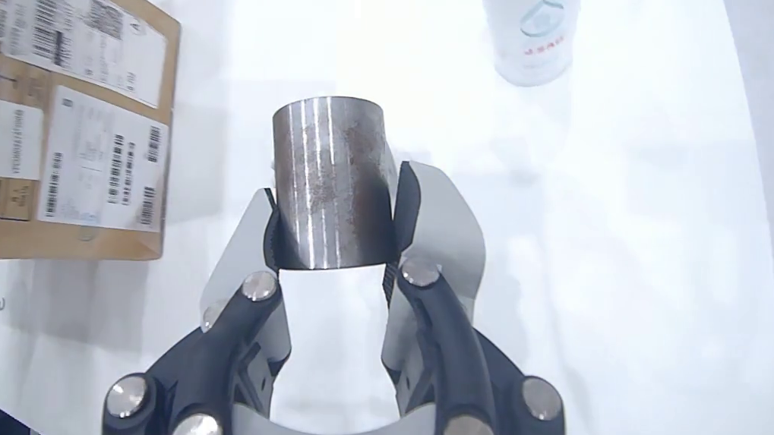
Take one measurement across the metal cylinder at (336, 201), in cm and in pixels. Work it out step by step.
Actual size ≈ 4.8 cm
Edge pixels: (331, 96), (340, 267)
Apparent size = √((340 - 331)² + (267 - 96)²) = 171 px
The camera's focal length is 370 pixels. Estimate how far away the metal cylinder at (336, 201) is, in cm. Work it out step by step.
Distance = focal length · actual size / apparent size = 370 · 4.8 / 171 = 10.4 cm
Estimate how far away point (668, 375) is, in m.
0.159
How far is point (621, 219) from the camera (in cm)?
17.6
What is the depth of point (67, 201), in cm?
26.4
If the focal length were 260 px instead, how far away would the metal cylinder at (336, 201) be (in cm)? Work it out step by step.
Distance = focal length · actual size / apparent size = 260 · 4.8 / 171 = 7.3 cm
